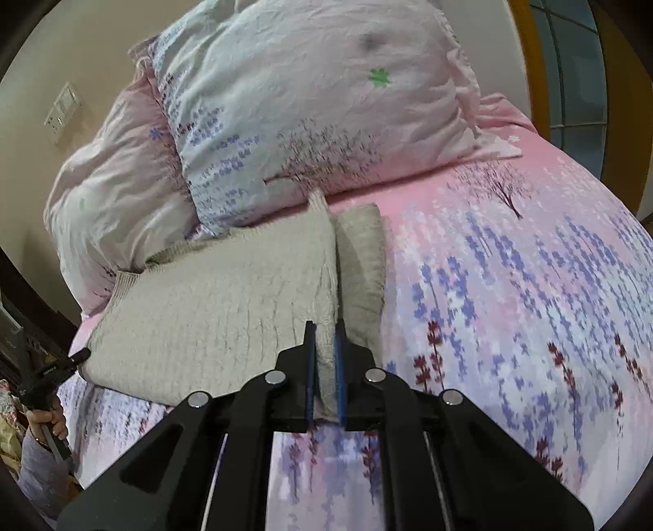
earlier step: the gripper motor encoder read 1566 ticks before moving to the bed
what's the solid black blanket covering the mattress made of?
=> there's no black blanket on the mattress, it's covered by a pink and white sheet with a purple floral print.
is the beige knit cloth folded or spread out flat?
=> folded
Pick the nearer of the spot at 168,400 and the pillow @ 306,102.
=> spot at 168,400
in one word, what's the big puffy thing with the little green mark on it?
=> pillow
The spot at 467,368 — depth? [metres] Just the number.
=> 0.123
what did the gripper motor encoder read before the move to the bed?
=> it read 1566 ticks.
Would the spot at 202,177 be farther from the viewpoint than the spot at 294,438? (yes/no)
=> yes
